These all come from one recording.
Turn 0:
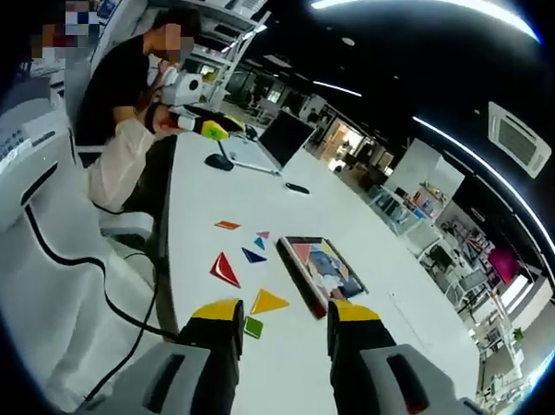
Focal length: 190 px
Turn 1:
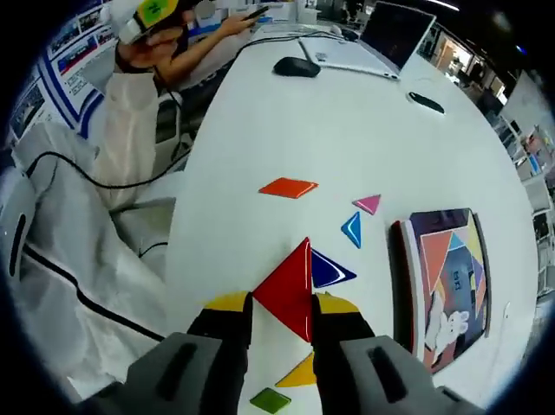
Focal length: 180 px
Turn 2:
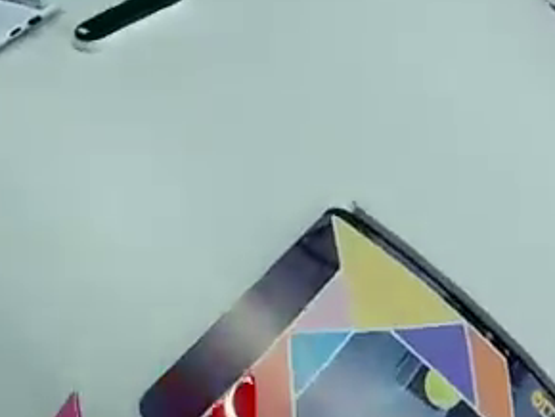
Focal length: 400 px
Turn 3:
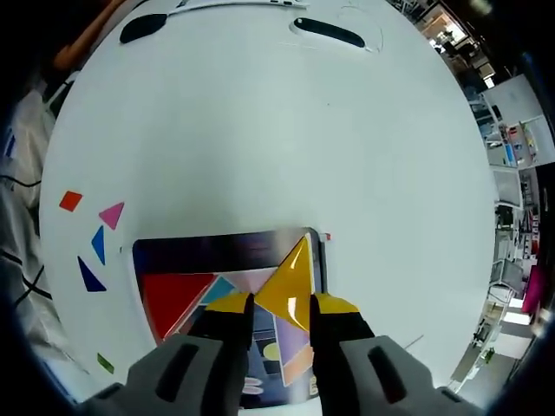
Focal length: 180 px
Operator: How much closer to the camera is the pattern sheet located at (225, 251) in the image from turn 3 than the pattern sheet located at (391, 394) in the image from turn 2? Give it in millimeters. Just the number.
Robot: 47
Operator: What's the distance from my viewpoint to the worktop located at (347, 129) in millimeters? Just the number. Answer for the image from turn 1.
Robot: 238
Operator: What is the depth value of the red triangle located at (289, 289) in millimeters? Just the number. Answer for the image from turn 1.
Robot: 122
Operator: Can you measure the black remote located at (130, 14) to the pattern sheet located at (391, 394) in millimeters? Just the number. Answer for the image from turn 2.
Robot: 388
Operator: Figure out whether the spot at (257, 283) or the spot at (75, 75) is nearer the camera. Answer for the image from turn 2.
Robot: spot at (257, 283)
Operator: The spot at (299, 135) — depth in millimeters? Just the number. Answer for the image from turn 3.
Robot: 157
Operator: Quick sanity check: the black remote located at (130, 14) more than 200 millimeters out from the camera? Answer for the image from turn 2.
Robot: yes
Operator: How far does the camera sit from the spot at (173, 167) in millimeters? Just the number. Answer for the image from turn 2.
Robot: 257
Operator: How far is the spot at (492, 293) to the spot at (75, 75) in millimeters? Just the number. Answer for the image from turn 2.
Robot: 362
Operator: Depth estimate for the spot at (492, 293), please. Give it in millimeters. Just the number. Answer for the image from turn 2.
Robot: 226
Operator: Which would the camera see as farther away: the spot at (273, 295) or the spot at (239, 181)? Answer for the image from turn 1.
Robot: spot at (239, 181)
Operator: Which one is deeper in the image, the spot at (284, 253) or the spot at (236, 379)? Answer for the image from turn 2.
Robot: spot at (284, 253)
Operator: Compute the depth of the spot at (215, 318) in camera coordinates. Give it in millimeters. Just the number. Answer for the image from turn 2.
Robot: 202
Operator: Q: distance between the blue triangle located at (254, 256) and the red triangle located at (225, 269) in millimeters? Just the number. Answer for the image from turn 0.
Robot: 78
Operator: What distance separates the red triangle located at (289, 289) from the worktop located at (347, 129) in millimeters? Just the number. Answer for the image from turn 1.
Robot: 230
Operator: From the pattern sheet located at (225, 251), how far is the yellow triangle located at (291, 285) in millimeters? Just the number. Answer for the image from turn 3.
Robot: 53
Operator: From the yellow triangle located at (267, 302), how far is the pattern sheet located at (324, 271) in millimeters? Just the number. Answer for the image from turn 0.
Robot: 166
